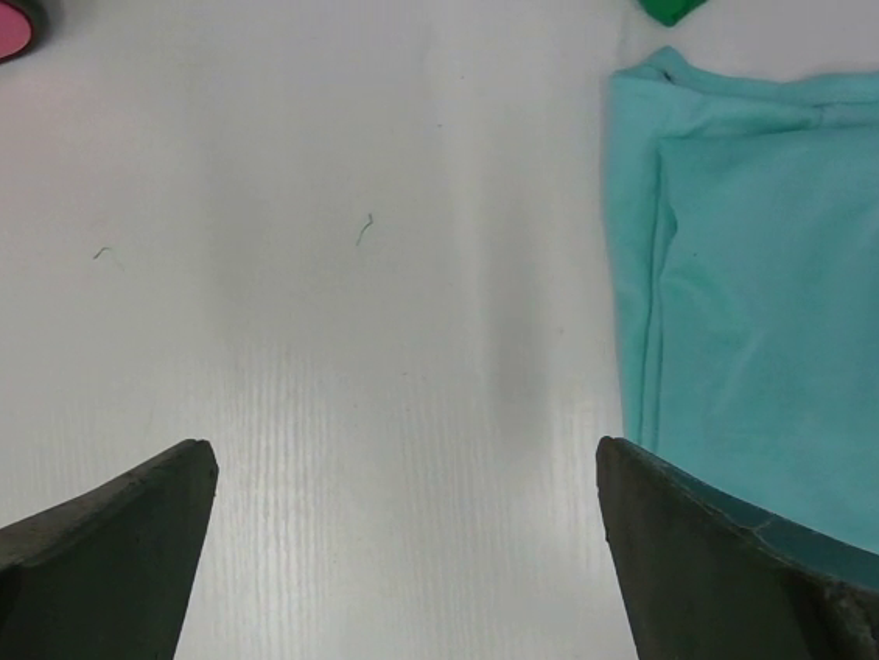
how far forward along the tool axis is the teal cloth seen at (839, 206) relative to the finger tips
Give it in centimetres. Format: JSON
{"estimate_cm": 15.4}
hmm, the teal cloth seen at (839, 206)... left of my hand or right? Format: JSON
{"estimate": "right"}
